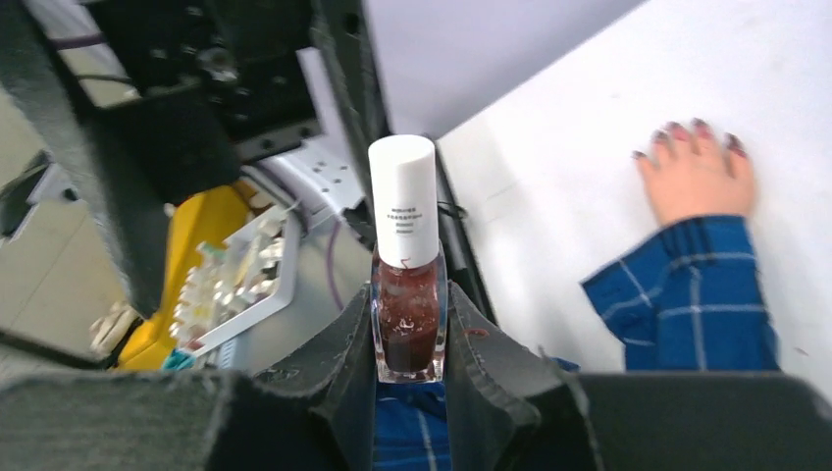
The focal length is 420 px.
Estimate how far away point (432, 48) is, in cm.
68.2
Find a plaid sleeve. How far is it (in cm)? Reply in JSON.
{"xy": [674, 294], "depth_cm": 33.4}
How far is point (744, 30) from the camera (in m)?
0.500
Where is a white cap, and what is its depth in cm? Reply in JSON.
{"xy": [402, 154], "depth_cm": 9.3}
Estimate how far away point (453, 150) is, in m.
0.704
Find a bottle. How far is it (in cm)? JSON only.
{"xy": [408, 275], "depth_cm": 11.1}
